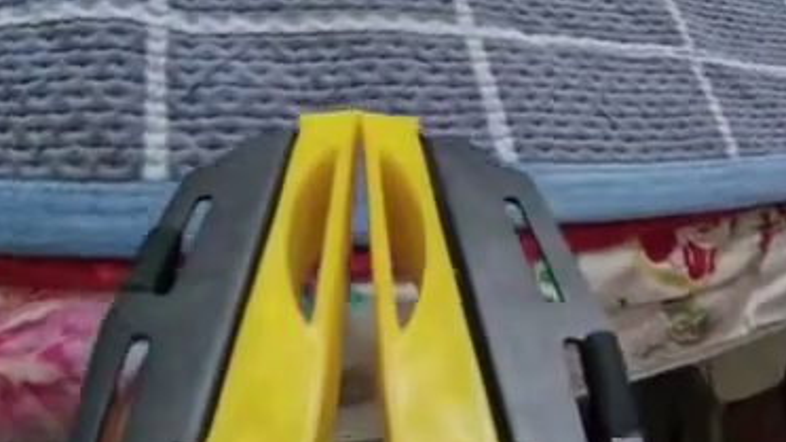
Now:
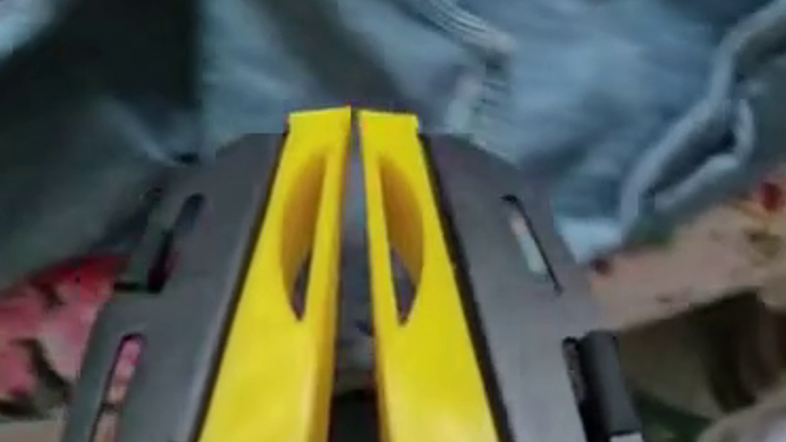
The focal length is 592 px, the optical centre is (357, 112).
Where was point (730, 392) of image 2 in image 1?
out of view
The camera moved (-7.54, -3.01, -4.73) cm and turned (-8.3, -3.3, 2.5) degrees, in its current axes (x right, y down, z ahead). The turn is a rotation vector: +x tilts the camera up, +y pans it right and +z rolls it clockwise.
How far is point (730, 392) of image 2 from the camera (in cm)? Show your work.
Same point in image 1: out of view, so can't triangulate
Estimated depth: about 69.3 cm
